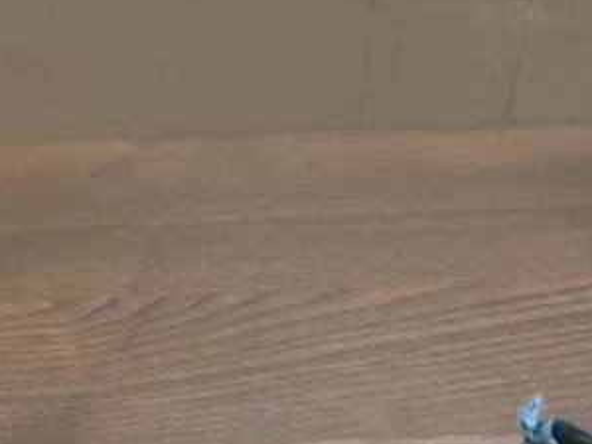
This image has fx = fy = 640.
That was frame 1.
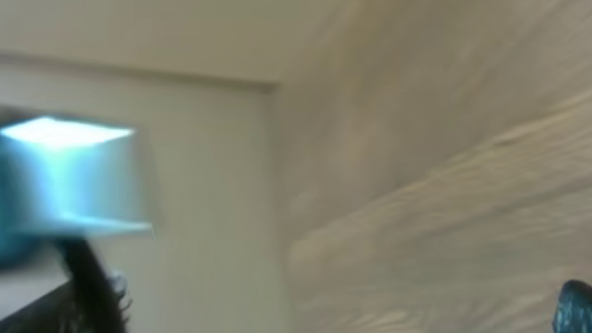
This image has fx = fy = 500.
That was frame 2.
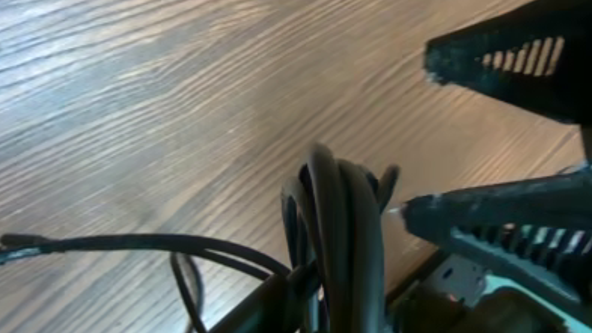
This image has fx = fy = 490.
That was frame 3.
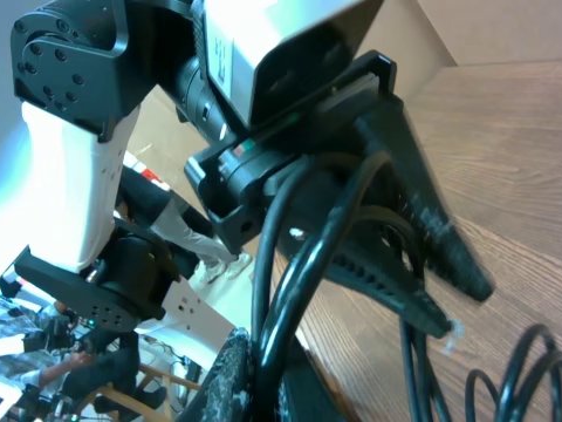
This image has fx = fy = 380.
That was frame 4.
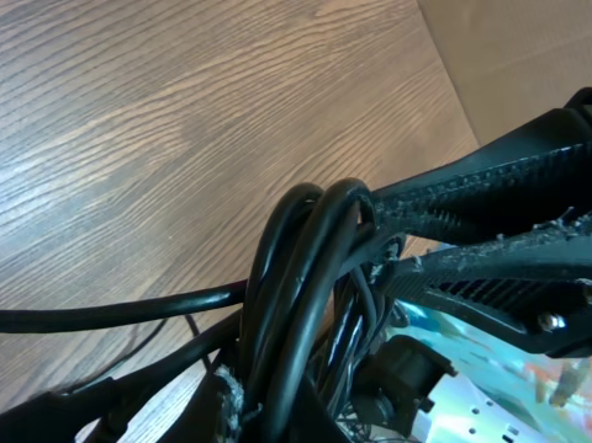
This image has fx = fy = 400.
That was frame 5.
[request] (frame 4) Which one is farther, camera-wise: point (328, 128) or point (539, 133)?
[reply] point (539, 133)
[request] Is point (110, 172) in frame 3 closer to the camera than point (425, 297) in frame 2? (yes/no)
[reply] Yes.
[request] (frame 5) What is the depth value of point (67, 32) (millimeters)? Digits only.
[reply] 373
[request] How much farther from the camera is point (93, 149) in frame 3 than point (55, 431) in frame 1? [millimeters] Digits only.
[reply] 63
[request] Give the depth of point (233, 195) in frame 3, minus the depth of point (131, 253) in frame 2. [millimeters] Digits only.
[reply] -596
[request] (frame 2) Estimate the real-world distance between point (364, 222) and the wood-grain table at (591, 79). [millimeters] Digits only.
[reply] 441
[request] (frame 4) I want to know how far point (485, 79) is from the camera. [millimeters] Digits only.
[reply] 894
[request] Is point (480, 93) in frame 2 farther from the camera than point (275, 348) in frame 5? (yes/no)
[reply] Yes.
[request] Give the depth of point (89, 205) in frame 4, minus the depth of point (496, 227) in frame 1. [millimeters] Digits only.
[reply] -184
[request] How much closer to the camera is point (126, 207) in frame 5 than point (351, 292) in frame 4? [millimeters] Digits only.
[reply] 348
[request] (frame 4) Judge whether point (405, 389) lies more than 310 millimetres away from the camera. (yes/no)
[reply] Yes.
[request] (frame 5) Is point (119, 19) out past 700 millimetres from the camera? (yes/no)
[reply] No.
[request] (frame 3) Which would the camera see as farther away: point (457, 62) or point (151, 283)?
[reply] point (151, 283)
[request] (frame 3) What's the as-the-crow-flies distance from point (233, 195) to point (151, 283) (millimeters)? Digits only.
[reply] 93
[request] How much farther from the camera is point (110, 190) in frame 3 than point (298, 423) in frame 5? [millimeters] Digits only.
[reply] 312
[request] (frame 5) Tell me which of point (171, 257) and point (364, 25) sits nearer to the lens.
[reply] point (171, 257)
